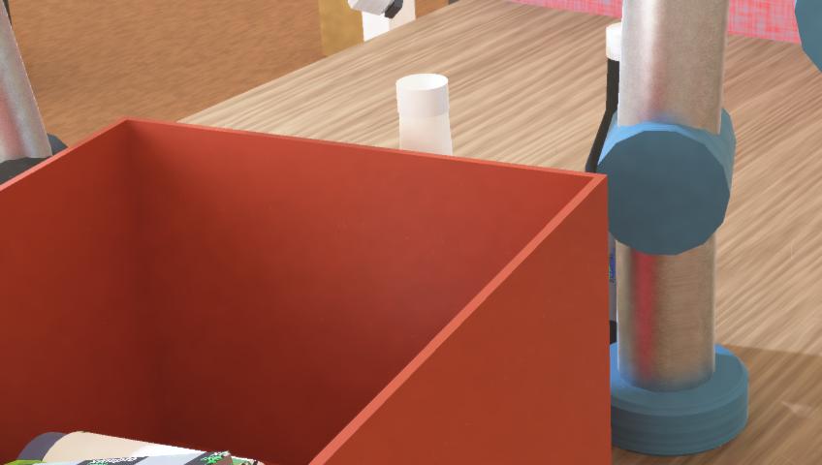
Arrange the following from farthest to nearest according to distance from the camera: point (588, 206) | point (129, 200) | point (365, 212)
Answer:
1. point (129, 200)
2. point (365, 212)
3. point (588, 206)

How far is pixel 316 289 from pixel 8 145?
25.3 cm

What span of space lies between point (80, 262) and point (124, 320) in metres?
0.060

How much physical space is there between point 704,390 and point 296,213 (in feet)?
0.902

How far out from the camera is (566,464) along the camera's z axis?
833 mm

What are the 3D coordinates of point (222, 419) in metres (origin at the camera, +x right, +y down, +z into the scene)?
(-0.117, 0.116, 1.014)

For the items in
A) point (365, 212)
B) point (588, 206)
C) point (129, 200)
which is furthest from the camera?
point (129, 200)

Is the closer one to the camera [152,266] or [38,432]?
[38,432]

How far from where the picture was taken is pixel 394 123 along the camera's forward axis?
1.567 m

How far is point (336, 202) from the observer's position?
2.982 feet

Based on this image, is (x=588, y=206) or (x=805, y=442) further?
(x=805, y=442)

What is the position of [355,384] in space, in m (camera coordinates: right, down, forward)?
(-0.033, 0.088, 0.954)

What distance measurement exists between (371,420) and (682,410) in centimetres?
39.8

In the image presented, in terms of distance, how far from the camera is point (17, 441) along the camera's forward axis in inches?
35.56

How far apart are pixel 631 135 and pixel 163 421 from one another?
0.347m

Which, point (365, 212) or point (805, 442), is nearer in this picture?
point (365, 212)

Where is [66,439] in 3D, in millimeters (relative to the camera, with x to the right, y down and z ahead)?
(-178, 107, 847)

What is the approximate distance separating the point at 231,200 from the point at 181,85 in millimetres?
2817

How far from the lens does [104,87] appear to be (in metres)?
3.732

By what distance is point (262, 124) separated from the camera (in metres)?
1.587

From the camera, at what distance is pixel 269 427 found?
0.999m

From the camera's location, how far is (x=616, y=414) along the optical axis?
99.3cm

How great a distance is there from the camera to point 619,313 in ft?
3.276
